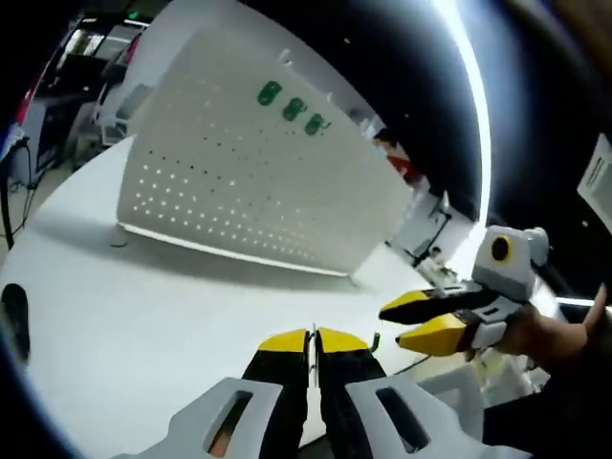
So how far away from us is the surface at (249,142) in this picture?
29.9 centimetres.
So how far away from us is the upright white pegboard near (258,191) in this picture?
36.3 centimetres.
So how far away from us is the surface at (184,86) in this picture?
19.2 centimetres.
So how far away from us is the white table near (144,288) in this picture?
21.3 centimetres.
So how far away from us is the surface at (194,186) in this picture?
29.6 centimetres.
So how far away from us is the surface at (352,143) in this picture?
39.4 centimetres.
